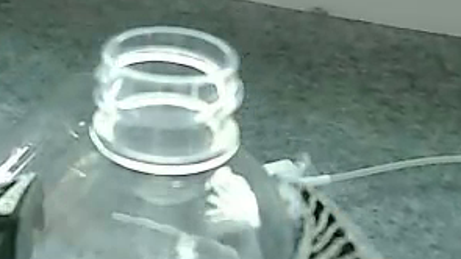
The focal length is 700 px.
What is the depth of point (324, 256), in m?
0.100
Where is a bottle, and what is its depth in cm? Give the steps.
Position in the image: (157, 237)
Edges: (20, 229), (299, 232)
Size in the image = √((299 - 20)² + (232 - 229)²) = 279 px
True size ≈ 4.2 cm
Depth = focal length × true size / size in the image = 700 × 4.2 / 279 = 10.5 cm
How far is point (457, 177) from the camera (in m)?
0.338
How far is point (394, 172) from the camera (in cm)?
33.9
